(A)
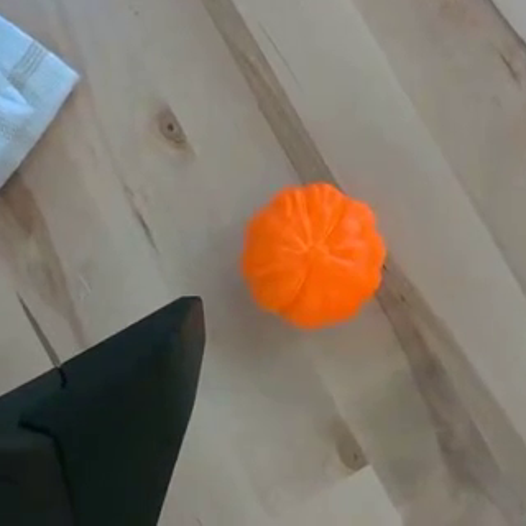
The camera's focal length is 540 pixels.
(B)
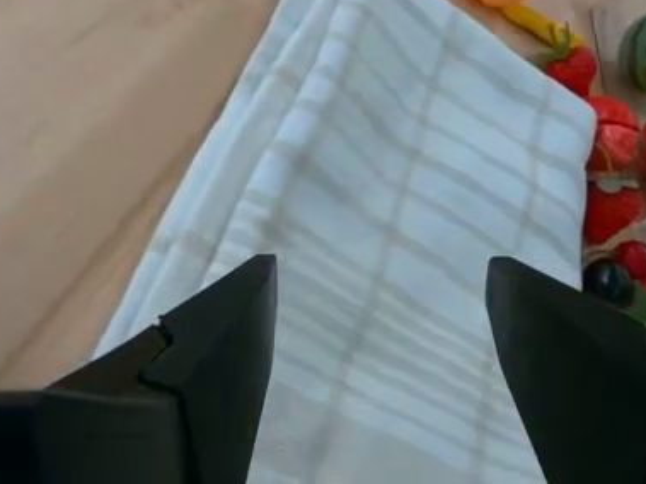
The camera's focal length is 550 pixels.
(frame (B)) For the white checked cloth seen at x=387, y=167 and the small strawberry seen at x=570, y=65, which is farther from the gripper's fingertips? The small strawberry.
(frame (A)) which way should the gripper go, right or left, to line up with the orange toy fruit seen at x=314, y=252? Left.
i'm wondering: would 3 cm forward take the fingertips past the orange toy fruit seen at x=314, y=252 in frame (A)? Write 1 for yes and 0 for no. 0
